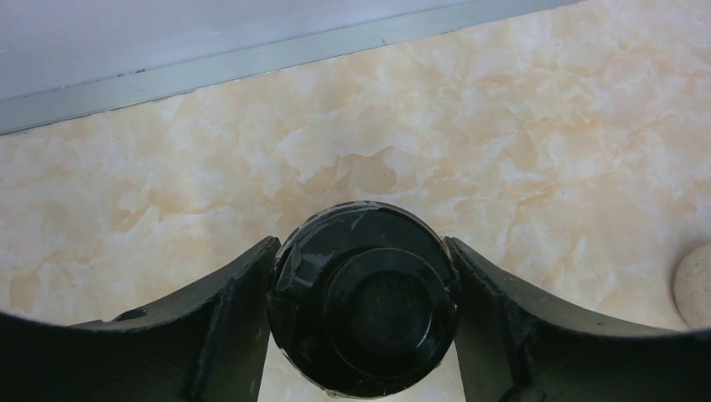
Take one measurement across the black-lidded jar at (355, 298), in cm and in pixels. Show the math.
Physical size: about 5.5 cm
Opposite edges: (268, 292), (456, 306)
Size in the image = sqrt((456 - 268)^2 + (306 - 292)^2) = 189 px
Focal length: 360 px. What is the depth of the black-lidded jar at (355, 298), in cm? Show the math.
Depth = focal length * physical size / size in the image = 360 * 5.5 / 189 = 10.5 cm
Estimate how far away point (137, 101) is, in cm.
22.1
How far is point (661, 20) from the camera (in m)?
0.261
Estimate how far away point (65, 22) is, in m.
0.185
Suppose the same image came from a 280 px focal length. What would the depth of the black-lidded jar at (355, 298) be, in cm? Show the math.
Depth = focal length * physical size / size in the image = 280 * 5.5 / 189 = 8.1 cm
